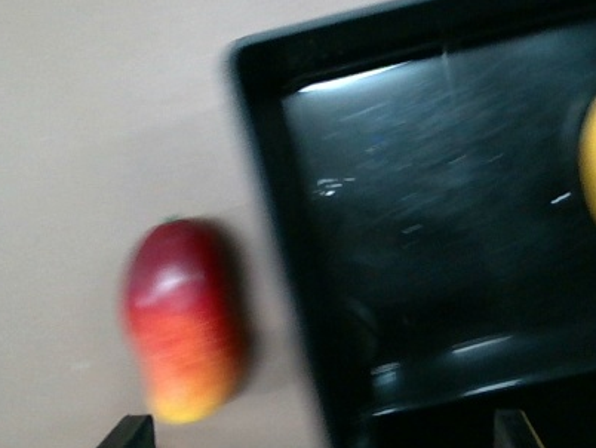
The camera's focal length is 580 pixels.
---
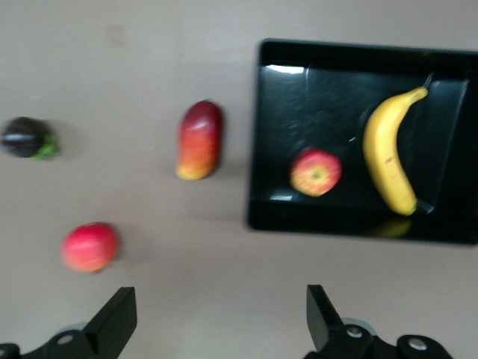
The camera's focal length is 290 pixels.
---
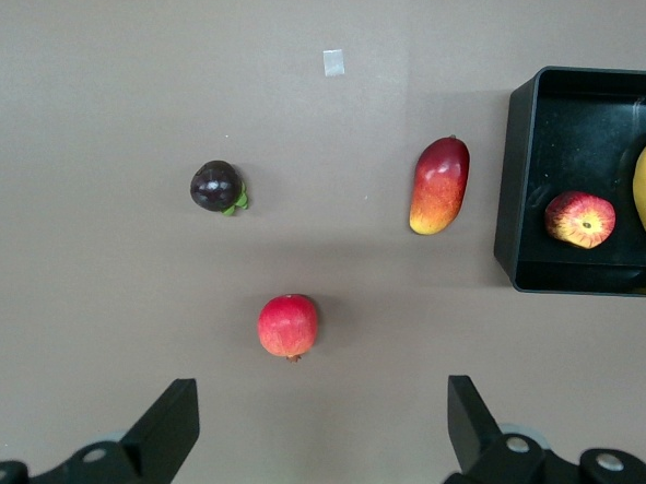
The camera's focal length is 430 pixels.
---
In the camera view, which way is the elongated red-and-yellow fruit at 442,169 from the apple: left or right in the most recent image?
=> left
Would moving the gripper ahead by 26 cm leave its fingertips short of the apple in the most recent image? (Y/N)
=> Y.
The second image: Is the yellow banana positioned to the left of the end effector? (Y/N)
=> N.
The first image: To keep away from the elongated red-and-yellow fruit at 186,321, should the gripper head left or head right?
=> right
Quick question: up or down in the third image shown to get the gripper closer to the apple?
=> up
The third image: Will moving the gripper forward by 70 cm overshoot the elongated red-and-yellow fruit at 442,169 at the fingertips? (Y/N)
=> Y.
